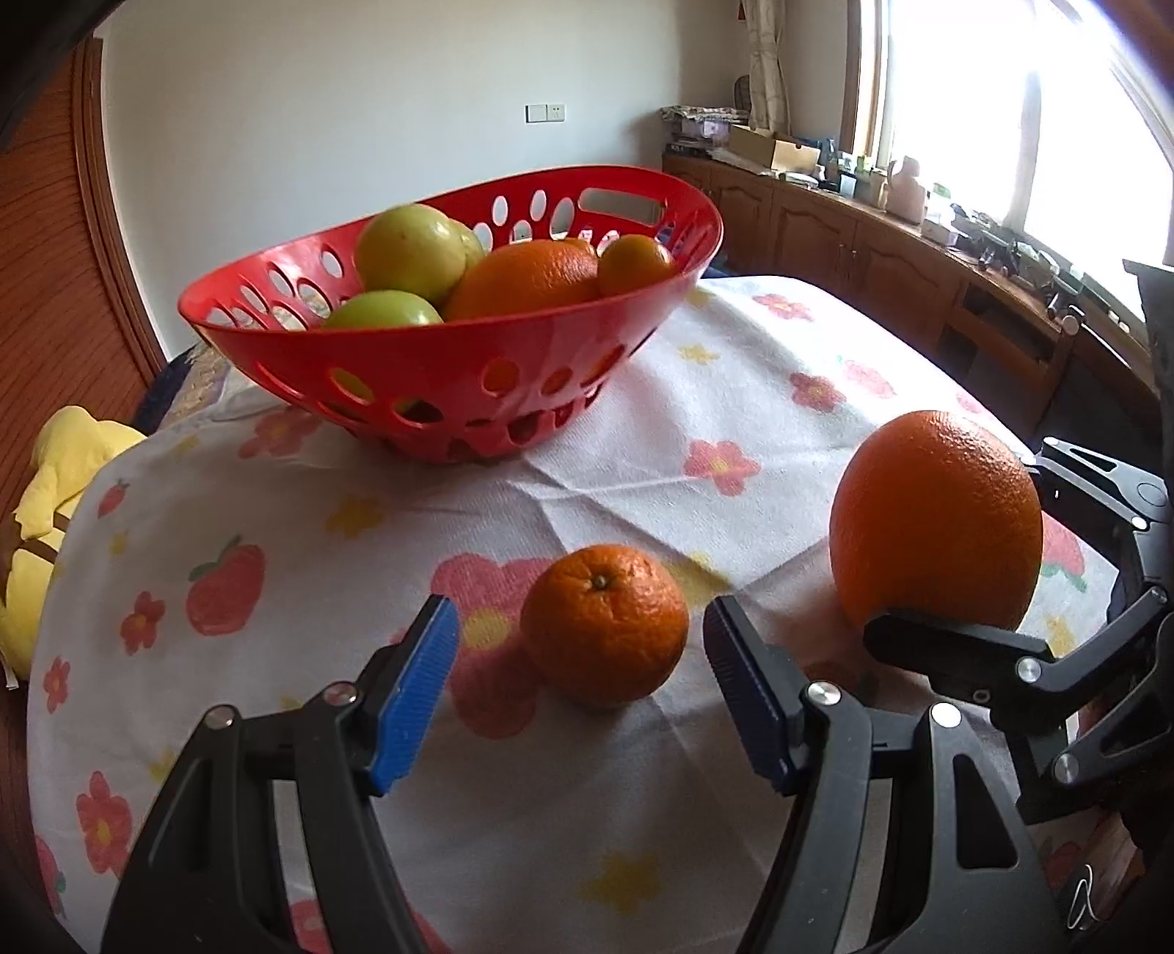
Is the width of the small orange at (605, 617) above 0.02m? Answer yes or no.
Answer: yes
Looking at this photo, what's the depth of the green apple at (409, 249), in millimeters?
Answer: 153mm.
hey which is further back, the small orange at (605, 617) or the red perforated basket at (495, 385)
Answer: The red perforated basket is more distant.
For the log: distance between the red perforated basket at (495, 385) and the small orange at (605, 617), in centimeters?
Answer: The distance is about 7.2cm.
